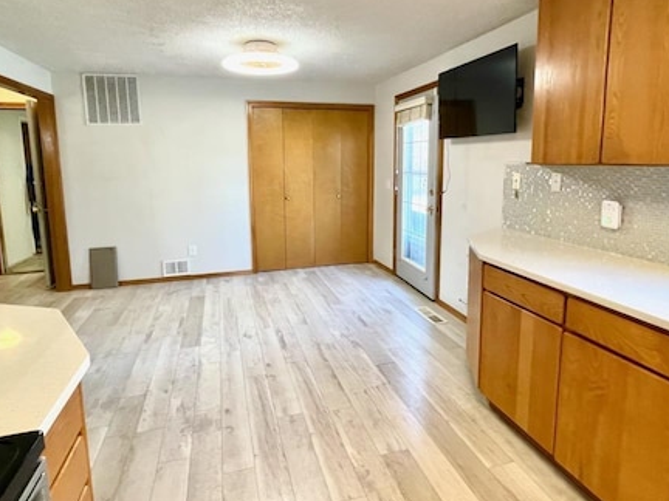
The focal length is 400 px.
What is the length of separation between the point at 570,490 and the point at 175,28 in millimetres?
3349

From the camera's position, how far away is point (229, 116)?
173 inches

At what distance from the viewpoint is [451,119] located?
10.1 ft

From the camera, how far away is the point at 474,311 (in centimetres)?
236

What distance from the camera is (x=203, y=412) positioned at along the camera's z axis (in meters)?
2.36

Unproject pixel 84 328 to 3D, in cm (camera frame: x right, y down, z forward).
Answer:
(-207, 62, 345)

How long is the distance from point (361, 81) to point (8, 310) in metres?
4.07

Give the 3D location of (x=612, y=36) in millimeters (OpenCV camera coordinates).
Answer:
(1157, -895, 1565)

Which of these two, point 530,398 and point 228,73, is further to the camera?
point 228,73

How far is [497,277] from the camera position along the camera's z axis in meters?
2.06

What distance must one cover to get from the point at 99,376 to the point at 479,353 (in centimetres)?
238

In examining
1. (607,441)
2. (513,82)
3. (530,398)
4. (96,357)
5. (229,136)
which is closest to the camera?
(607,441)

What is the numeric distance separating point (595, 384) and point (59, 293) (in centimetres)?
475

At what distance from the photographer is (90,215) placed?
4289 millimetres

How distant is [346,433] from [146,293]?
9.82 ft

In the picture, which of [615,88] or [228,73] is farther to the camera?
[228,73]

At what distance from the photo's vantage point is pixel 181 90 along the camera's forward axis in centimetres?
421

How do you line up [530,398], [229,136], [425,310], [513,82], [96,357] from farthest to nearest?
1. [229,136]
2. [425,310]
3. [96,357]
4. [513,82]
5. [530,398]

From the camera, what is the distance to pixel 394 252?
475cm

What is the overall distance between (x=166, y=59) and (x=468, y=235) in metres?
3.03

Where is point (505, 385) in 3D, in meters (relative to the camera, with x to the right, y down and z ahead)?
(0.87, 0.67, 2.09)

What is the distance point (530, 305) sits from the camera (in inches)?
72.6

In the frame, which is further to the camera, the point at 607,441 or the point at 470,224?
the point at 470,224
